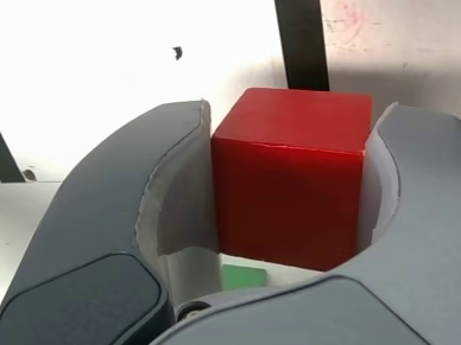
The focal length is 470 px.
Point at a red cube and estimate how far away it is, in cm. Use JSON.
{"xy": [288, 145], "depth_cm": 11.7}
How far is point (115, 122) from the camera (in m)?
0.24
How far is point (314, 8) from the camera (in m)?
0.19
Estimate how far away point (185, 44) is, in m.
0.21
